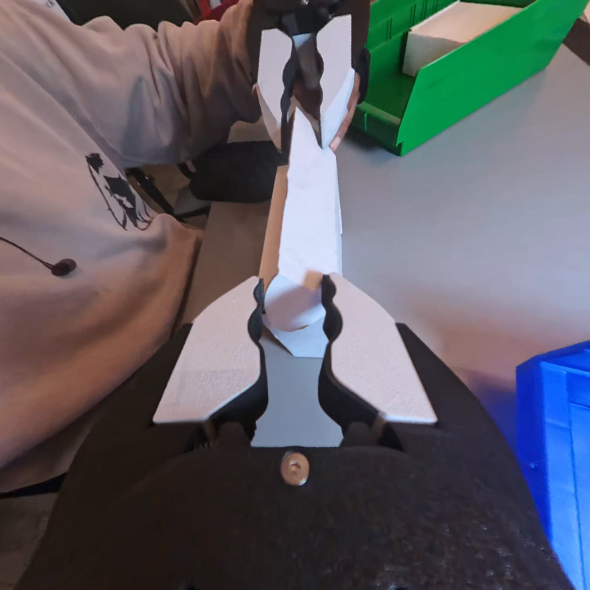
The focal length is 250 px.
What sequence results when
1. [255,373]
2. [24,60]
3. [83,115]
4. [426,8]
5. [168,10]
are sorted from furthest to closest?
1. [168,10]
2. [426,8]
3. [83,115]
4. [24,60]
5. [255,373]

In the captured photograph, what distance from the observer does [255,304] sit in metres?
0.103

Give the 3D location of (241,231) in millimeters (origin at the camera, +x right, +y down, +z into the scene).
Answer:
(-76, -91, 357)

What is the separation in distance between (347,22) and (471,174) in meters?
0.222

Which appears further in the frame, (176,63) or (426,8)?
(426,8)

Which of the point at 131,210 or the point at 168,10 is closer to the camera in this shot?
the point at 131,210

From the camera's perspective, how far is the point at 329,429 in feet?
0.703

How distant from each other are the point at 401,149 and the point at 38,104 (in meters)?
0.428

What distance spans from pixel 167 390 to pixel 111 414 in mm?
13

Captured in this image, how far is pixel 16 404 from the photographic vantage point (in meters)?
0.198

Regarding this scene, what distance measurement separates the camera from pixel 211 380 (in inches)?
2.82

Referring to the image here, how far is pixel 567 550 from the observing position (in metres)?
0.121

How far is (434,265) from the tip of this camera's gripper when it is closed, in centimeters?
19.1

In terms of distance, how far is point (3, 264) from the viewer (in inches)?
8.33

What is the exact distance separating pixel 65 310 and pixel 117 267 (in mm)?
72

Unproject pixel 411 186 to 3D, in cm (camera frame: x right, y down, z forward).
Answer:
(15.1, -14.0, 32.0)

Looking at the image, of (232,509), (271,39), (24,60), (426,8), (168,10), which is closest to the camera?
(232,509)

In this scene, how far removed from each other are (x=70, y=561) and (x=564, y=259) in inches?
14.02

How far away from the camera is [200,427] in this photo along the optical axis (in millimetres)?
62

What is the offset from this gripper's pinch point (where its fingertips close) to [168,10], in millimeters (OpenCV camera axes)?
(-453, -1013, 746)

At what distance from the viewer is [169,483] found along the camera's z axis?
0.156 ft

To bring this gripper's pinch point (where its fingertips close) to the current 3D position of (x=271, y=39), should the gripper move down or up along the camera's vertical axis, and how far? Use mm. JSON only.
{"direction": "up", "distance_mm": 197}

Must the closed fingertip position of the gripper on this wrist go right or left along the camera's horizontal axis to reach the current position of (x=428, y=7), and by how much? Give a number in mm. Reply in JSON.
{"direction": "right", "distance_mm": 219}

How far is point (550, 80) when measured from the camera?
34.9 cm

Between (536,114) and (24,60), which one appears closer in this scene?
(24,60)

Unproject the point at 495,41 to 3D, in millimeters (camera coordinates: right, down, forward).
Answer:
(223, -282, 275)

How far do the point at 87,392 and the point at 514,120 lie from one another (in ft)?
1.940
